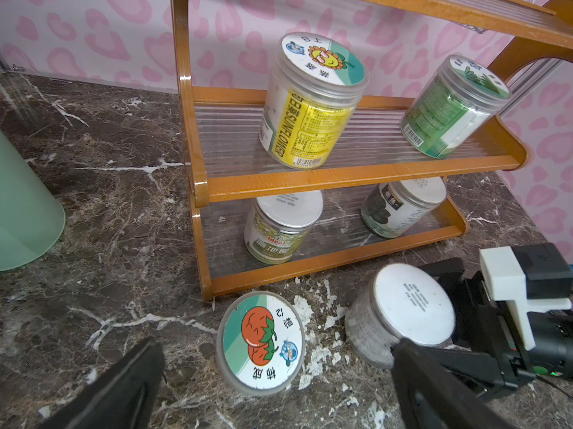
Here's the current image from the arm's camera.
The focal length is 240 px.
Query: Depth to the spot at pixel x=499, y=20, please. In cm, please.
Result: 20.5 centimetres.
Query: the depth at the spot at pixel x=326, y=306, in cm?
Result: 34.6 centimetres.
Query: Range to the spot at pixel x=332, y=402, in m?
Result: 0.288 metres.
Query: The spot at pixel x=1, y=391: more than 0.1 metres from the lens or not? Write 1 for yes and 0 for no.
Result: 1
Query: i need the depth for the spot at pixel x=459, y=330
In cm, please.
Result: 27.8 centimetres.
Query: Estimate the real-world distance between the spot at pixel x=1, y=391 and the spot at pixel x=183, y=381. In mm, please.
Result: 162 millimetres.
